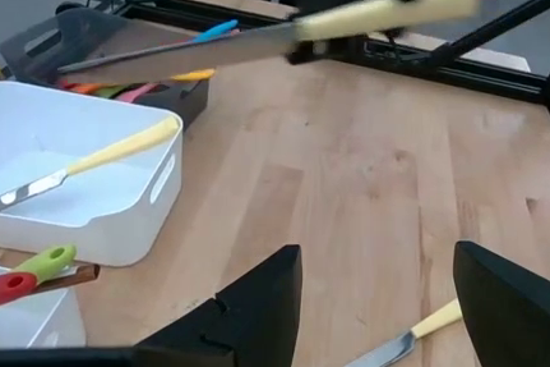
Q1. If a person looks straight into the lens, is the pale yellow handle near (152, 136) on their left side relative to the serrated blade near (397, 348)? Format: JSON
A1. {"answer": "no"}

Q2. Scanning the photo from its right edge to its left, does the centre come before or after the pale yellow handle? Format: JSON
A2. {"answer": "before"}

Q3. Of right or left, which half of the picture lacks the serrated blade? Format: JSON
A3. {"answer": "left"}

